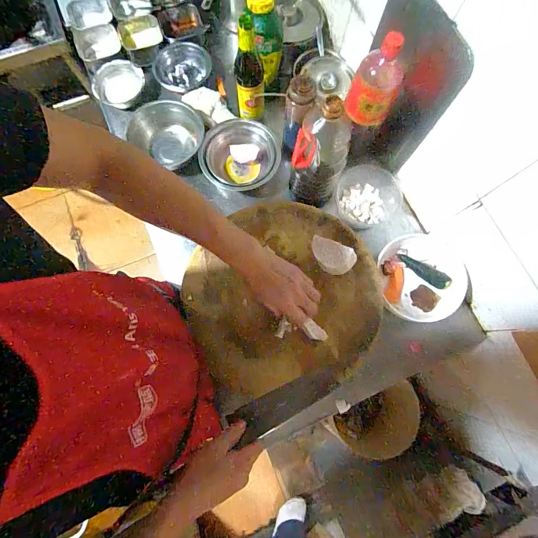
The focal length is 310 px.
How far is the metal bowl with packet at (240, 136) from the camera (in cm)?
74.2
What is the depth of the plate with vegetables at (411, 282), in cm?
66.7
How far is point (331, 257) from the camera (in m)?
0.572
